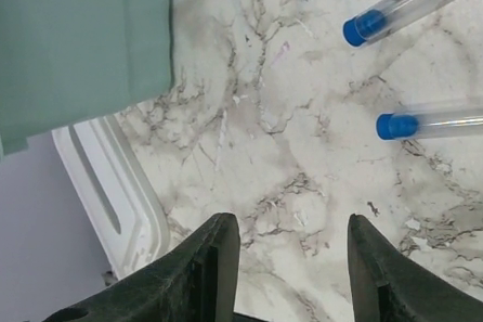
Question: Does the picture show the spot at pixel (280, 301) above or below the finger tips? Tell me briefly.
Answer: In the picture, the spot at pixel (280, 301) is below the finger tips.

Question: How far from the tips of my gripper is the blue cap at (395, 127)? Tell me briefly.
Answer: Looks like 8.8cm.

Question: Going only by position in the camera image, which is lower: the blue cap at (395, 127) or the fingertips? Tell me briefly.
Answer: In the camera image, the fingertips appear lower than the blue cap at (395, 127).

